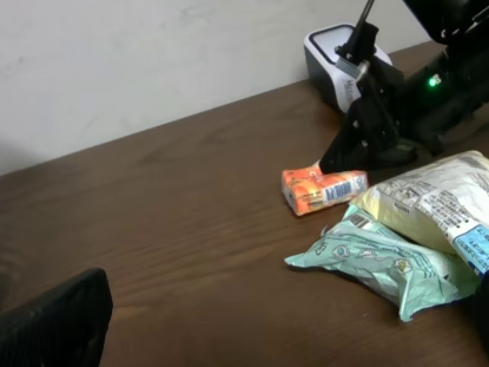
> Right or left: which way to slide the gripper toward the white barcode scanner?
Right.
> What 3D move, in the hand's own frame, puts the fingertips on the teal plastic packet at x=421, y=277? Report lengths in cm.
Right 8.5 cm, down 10.5 cm, forward 11.3 cm.
